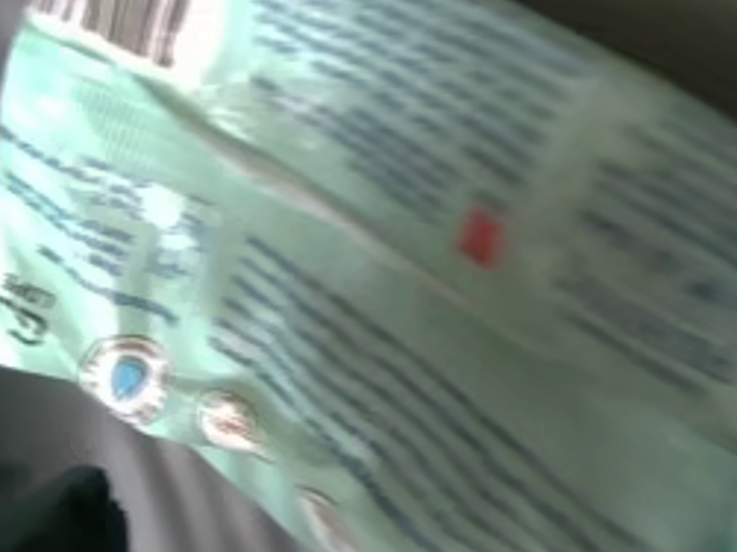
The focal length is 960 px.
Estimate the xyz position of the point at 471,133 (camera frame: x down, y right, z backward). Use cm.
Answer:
(-1.5, 1.1, -10.0)

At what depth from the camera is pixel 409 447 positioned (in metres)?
0.108

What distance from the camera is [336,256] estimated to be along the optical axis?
0.111 meters

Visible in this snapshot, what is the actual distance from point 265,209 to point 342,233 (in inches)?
0.44

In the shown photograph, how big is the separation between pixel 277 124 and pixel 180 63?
16mm

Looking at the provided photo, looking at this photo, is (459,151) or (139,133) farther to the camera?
(139,133)

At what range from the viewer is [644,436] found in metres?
0.094

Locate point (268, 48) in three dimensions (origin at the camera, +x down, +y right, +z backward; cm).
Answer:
(-2.7, -1.2, -11.3)

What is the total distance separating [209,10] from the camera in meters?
0.116

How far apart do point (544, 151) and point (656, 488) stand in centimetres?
3.6

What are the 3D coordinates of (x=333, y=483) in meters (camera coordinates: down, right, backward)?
(0.024, -0.004, -0.114)

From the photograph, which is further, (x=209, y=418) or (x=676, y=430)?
(x=209, y=418)

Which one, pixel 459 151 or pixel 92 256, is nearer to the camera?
pixel 459 151

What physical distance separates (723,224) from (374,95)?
0.134 feet

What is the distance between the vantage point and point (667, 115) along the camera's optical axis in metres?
0.090

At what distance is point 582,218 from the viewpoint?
0.095m

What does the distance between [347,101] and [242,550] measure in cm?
8.7

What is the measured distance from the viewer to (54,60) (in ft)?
0.427

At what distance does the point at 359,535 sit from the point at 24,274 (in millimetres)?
59

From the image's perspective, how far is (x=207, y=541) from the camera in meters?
0.166

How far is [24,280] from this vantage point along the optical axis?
13.7 centimetres
